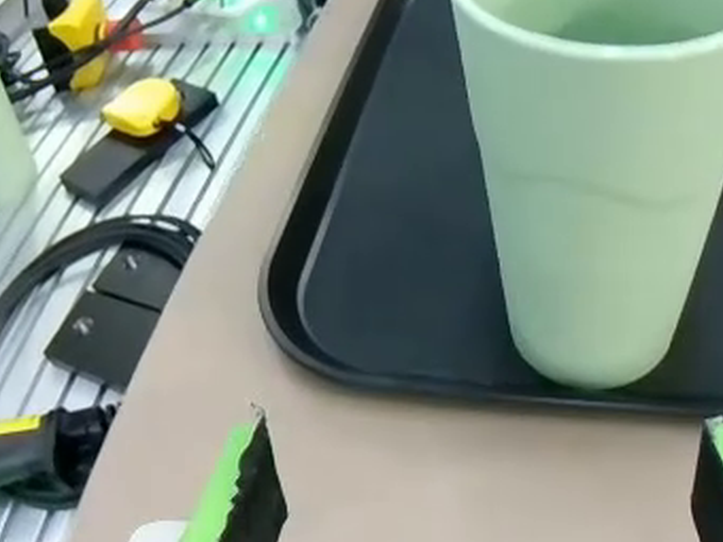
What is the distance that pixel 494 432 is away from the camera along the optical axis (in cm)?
27.7

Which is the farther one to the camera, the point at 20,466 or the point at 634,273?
the point at 20,466

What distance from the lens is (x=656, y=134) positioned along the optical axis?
0.169 meters

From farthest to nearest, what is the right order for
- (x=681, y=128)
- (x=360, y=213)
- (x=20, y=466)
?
1. (x=20, y=466)
2. (x=360, y=213)
3. (x=681, y=128)

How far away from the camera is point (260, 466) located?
0.431ft

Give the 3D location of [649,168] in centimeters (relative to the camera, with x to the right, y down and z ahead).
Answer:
(7.0, -2.5, 17.9)

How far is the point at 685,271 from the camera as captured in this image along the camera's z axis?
0.744 ft

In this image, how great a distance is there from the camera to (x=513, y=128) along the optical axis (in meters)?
0.188

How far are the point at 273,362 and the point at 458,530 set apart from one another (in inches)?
4.13

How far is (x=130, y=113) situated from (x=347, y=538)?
491mm

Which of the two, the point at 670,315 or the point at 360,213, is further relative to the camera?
the point at 360,213

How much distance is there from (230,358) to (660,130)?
0.208m

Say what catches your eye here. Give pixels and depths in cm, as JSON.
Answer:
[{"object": "black tray", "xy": [349, 268], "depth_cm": 33.7}]

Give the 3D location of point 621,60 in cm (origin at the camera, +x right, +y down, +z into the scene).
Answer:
(5.5, -4.5, 15.2)

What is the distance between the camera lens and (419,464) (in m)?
0.274

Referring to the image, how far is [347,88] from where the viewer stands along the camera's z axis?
1.327 feet

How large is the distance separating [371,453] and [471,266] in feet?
0.309

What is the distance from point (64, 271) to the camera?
0.588 meters
